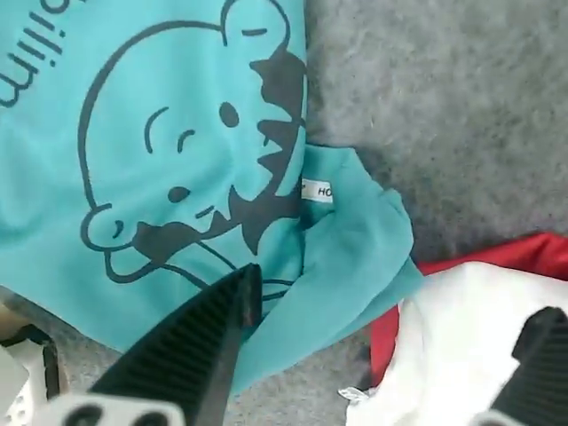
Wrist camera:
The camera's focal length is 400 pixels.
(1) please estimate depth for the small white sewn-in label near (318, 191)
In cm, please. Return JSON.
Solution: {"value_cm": 19.6}
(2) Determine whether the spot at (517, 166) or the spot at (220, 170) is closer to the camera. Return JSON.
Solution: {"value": "spot at (220, 170)"}
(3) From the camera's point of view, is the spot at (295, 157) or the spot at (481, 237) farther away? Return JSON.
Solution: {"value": "spot at (481, 237)"}
